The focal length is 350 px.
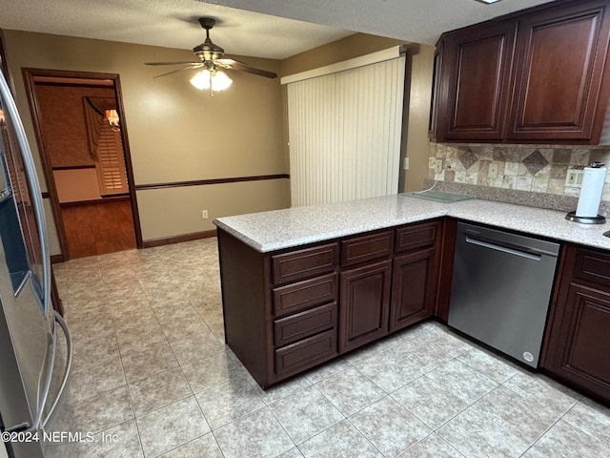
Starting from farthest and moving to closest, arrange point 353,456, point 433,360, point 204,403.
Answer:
1. point 433,360
2. point 204,403
3. point 353,456

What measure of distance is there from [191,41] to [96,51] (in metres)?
1.00

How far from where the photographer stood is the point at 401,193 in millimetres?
3248

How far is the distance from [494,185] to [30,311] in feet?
9.31

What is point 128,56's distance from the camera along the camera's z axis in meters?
3.92

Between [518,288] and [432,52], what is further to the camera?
[432,52]

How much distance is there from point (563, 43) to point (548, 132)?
47cm

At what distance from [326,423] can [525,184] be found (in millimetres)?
2082

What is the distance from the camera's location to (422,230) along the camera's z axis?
7.54ft

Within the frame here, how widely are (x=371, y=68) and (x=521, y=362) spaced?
9.26ft

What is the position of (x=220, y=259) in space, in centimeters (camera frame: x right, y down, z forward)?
(-53, 19, 221)

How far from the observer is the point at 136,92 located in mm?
4031

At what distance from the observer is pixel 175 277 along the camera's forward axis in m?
3.55

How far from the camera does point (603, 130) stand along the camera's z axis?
1.90m

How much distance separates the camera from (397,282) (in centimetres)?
228

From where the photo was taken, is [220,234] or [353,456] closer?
[353,456]

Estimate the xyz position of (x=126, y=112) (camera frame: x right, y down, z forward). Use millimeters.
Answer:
(-2067, -1350, 4027)

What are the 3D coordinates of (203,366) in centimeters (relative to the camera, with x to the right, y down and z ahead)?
(-63, 85, 216)

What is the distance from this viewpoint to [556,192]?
7.66 ft

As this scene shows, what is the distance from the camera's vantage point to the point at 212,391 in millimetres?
1941

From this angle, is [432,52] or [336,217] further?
[432,52]

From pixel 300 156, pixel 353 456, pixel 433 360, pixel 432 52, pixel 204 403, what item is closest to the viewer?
pixel 353 456

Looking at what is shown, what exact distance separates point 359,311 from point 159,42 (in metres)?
3.70
